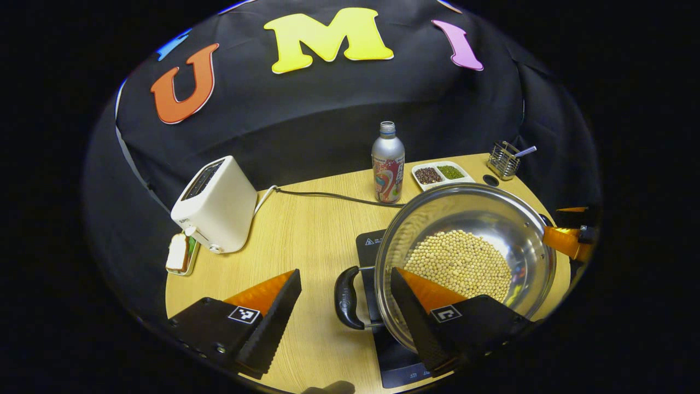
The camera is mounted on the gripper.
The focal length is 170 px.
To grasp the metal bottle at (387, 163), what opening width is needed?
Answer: 5.2 centimeters
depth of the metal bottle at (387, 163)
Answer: 26.2 centimeters
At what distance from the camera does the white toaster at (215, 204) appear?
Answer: 24.1 centimeters
